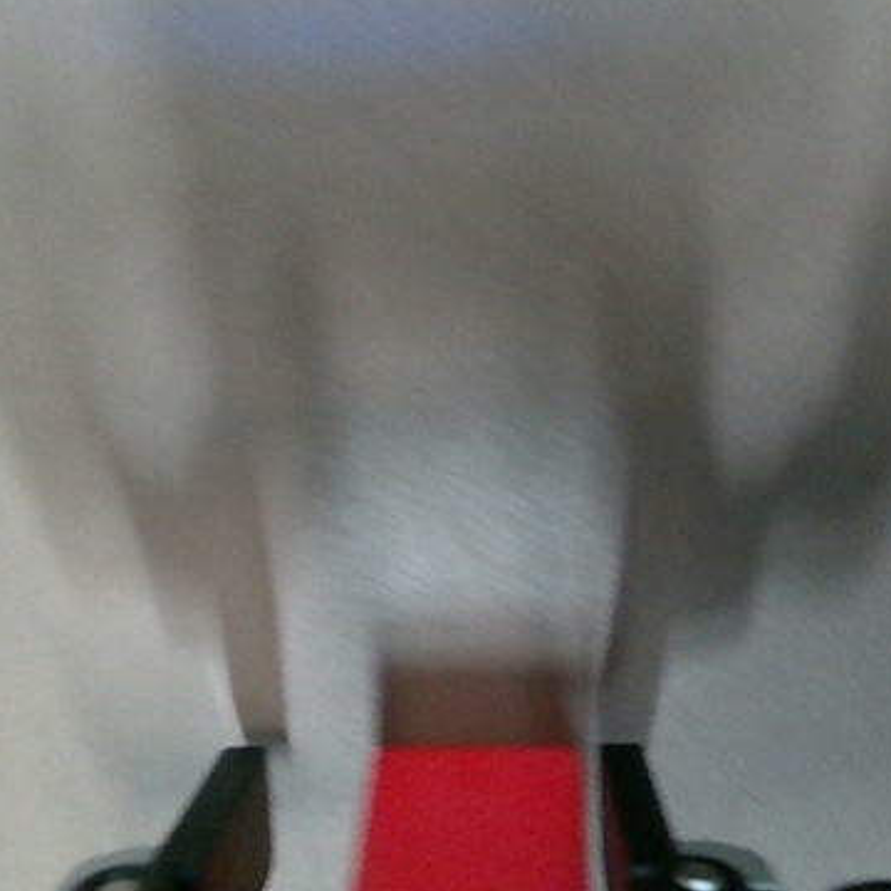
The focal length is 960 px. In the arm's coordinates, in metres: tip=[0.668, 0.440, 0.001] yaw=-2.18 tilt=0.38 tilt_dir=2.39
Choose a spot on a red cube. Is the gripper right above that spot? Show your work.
Red cube: at (471, 845)
Spot straight below the gripper: (433, 788)
Error right in the picture ≈ 0.009 m
Error up in the picture ≈ 0.012 m (as if seen from straight overhead; perspective puts the point's pixel below the landing spot)
Picture right, in the arm's axes = (cos(yaw), sin(yaw)) = (cos(-2.18), sin(-2.18)) = (-0.572, -0.820)
Picture up, in the arm's axes = (-sin(yaw), cos(yaw)) = (0.820, -0.572)
Move = error right × picture right + error up × picture up = 0.009 × (-0.572, -0.820) + 0.012 × (0.820, -0.572) = (0.005, -0.014) m
Goal = tip + move = (0.668, 0.440) + (0.005, -0.014) = (0.673, 0.426) m
Distance to move = √(0.005² + (-0.014)²) = 0.015 m
Lined up (within 0.02 m)? 0.015 < 0.02, so yes
